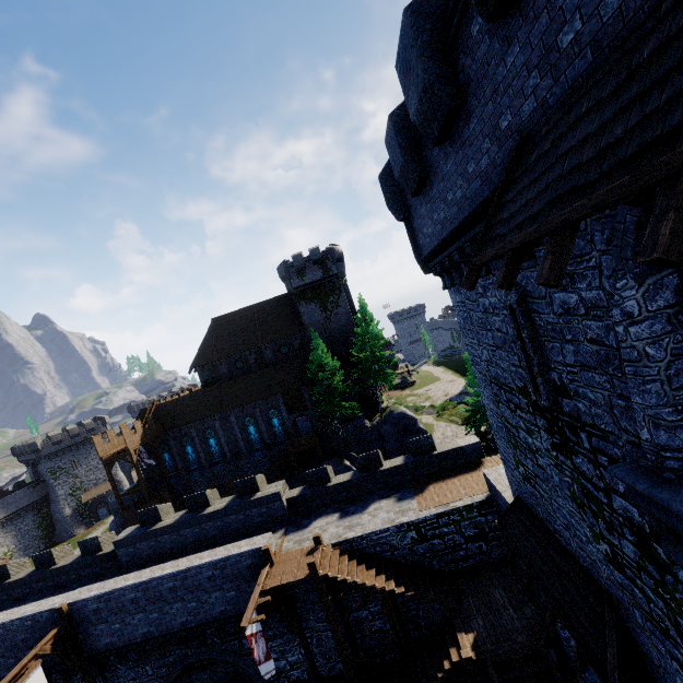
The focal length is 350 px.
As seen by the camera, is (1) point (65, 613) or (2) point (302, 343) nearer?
(1) point (65, 613)

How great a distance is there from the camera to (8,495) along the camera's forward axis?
53.5 metres

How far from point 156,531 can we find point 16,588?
9.56m

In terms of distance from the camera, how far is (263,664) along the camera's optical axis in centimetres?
1278

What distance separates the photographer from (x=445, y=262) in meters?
10.2

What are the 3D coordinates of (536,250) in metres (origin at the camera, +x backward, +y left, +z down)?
(-5.95, -3.30, -1.54)

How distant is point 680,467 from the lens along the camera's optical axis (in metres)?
4.15

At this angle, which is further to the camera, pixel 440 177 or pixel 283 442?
pixel 283 442

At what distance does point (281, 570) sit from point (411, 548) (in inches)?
223

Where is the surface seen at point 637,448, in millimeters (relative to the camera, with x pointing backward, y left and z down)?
(-5018, -4251, 1539)

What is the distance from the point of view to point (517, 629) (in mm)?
12060

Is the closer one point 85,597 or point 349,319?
point 85,597

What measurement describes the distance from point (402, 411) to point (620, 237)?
35.2m

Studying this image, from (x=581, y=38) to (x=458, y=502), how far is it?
16.0 meters

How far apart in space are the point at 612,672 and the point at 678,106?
9.73 m

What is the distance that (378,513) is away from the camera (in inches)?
659

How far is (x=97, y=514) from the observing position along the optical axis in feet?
201

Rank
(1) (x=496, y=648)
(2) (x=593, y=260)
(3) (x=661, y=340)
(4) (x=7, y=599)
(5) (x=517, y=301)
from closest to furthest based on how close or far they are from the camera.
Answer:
(3) (x=661, y=340)
(2) (x=593, y=260)
(5) (x=517, y=301)
(1) (x=496, y=648)
(4) (x=7, y=599)

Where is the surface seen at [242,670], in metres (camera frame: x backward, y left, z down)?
(-15.90, 4.54, 15.04)

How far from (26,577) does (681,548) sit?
97.4ft

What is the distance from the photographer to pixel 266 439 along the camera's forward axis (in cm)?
4052

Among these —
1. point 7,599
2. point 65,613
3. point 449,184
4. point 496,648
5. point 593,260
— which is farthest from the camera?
point 7,599

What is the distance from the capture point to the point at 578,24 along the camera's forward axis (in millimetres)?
3298
